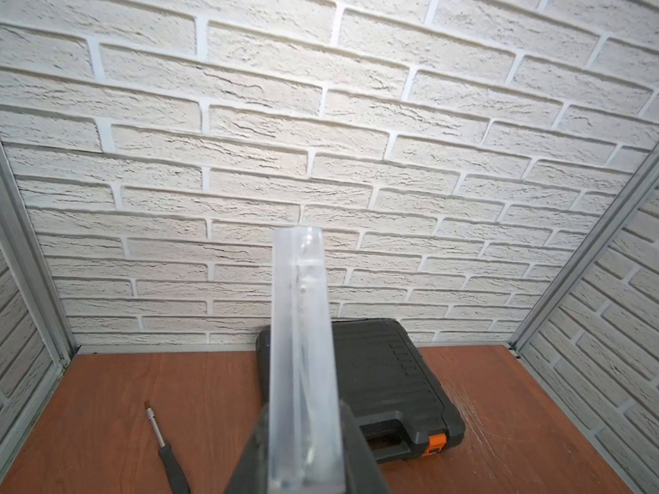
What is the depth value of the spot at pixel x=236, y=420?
513 millimetres

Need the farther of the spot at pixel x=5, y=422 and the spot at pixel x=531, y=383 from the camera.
the spot at pixel x=531, y=383

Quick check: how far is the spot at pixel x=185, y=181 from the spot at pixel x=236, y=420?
427 millimetres

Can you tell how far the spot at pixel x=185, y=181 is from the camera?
462 millimetres

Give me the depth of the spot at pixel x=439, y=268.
701 millimetres

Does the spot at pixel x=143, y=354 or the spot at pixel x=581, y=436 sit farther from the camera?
the spot at pixel x=581, y=436

